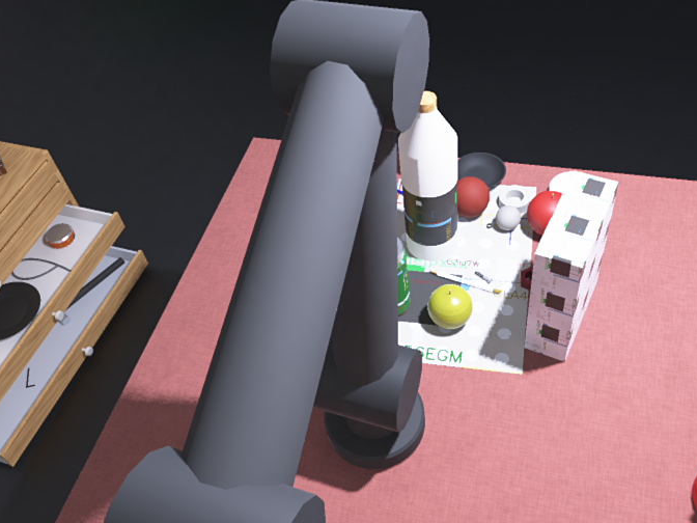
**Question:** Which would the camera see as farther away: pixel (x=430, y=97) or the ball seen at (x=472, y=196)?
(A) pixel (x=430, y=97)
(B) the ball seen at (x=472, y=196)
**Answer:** (B)

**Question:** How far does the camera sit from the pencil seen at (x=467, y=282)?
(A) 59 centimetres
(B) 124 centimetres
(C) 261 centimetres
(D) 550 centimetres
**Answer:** (B)

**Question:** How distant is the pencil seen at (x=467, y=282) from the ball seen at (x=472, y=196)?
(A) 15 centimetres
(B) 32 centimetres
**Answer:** (A)

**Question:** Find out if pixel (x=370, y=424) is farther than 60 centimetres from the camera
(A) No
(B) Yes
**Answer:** (B)

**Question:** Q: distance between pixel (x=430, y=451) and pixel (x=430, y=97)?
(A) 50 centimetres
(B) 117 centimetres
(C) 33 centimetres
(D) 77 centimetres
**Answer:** (A)

